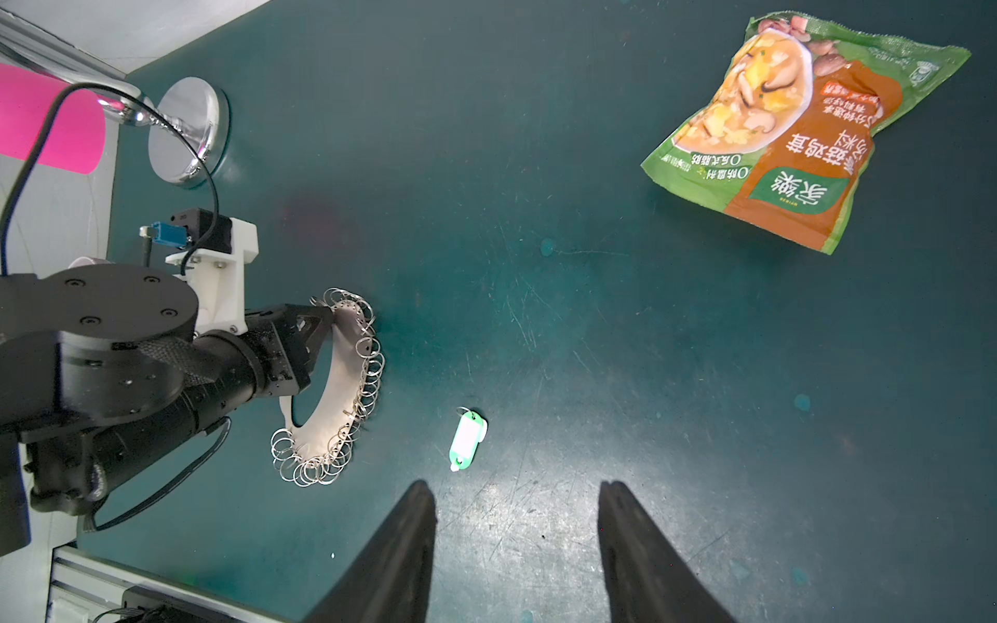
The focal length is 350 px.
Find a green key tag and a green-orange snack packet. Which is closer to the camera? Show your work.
Green key tag: at (472, 427), depth: about 31.7 cm
Green-orange snack packet: at (766, 157), depth: about 24.3 cm
Compare the depths: 24.3 < 31.7
Answer: green-orange snack packet
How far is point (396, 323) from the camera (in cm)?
36.3
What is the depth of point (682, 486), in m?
0.255
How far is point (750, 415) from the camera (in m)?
0.246
